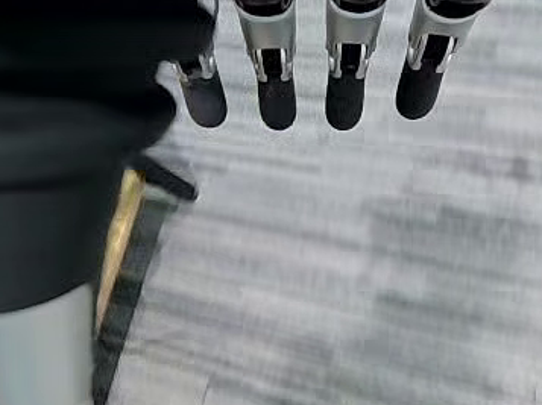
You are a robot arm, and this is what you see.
Any idea how far the surface at (x=527, y=276) is from the surface at (x=138, y=325)?
Answer: 61.6 cm
How far back from the lens is the surface at (x=138, y=325)?
Answer: 83.0 cm
Let me check the distance from the surface at (x=412, y=82) to the surface at (x=125, y=143).
Answer: 12.7 cm
How do the surface at (x=527, y=276) and the surface at (x=125, y=143) compare, which is closer to the camera?
Answer: The surface at (x=125, y=143)
The surface at (x=447, y=319) from the surface at (x=44, y=387), distance?
Answer: 67.4 cm
